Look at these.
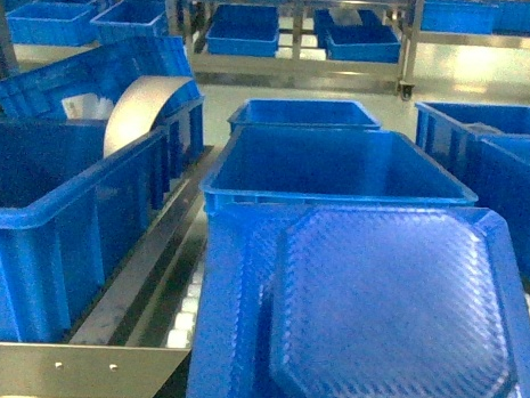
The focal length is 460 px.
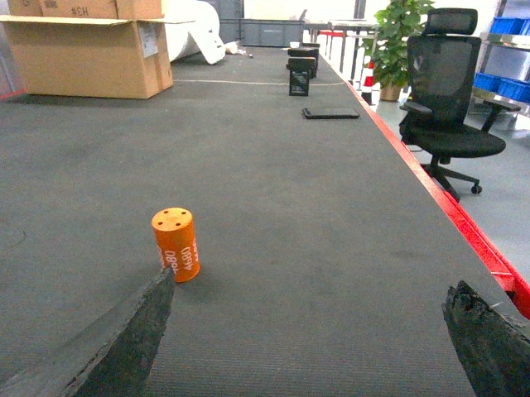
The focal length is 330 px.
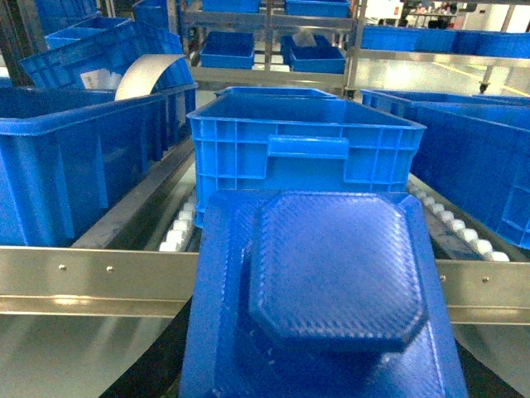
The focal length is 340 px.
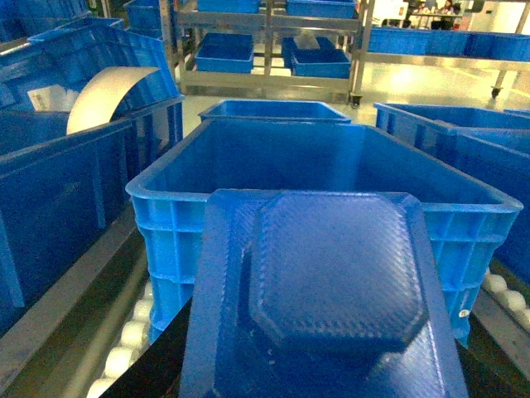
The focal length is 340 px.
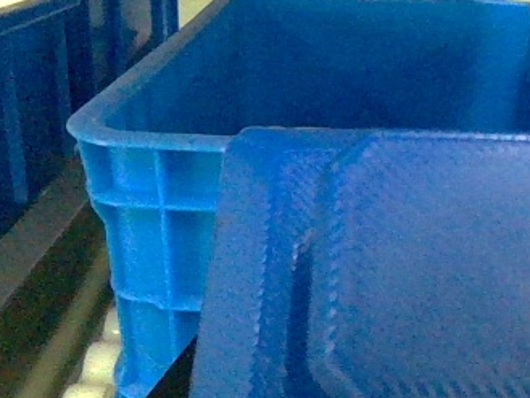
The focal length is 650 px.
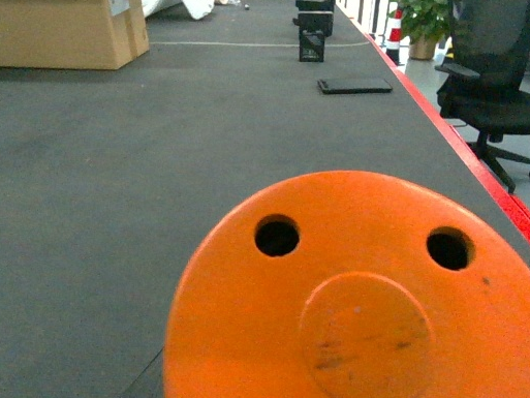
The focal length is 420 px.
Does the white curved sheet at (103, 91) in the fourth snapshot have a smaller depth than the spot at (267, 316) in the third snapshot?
No
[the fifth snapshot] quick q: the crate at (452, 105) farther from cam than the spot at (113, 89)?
Yes
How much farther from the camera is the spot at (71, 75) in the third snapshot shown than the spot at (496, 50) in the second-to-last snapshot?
184 mm
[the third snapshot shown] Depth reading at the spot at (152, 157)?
763 mm
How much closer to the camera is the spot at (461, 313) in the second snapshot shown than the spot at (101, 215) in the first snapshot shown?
516 mm
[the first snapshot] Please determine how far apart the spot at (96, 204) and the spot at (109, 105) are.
420 mm
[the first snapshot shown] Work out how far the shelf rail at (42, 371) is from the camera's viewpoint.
491 mm
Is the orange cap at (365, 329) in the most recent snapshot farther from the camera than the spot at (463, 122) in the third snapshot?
No
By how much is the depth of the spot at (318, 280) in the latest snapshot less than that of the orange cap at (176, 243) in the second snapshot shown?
286 mm
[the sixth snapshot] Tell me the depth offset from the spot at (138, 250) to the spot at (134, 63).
735 mm
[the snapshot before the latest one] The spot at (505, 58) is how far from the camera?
616 mm
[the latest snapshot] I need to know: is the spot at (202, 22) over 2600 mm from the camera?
No
